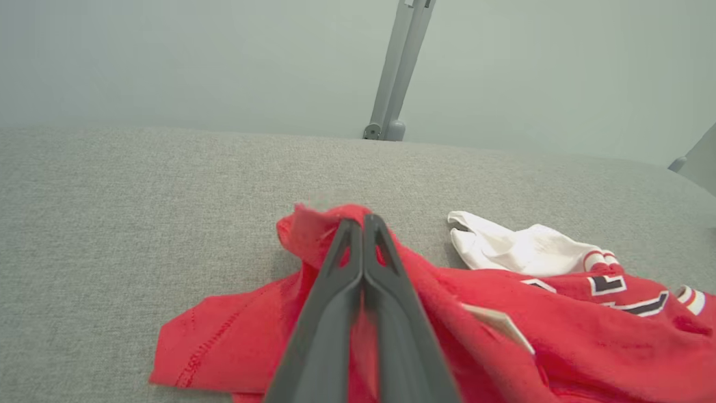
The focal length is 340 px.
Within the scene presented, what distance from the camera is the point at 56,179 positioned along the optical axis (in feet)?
0.841

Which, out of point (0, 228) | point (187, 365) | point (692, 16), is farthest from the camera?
point (692, 16)

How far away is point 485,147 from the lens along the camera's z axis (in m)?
0.831

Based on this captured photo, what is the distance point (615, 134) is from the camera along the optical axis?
884mm

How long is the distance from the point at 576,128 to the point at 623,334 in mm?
833

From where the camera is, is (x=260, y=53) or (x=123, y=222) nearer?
(x=123, y=222)

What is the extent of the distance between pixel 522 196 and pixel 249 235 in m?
0.289

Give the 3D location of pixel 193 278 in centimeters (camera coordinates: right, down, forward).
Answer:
(-10.6, 5.0, 21.2)

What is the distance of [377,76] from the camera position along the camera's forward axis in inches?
25.52

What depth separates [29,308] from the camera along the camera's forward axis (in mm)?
179

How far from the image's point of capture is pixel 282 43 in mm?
573

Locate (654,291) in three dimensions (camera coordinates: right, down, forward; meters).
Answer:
(0.172, 0.052, 0.190)

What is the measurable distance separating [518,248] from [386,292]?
0.638 ft

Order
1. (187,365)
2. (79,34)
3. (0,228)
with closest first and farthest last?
(187,365), (0,228), (79,34)

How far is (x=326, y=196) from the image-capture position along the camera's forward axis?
0.297 m

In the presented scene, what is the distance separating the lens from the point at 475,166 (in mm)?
409

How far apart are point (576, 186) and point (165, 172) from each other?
1.508ft

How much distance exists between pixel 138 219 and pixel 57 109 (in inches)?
20.48

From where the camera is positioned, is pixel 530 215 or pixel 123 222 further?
pixel 530 215

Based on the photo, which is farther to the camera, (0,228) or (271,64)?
(271,64)

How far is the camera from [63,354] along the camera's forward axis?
6.55 inches

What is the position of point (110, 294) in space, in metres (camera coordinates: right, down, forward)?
(-0.149, 0.056, 0.195)

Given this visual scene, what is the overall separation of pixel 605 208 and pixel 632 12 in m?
0.550
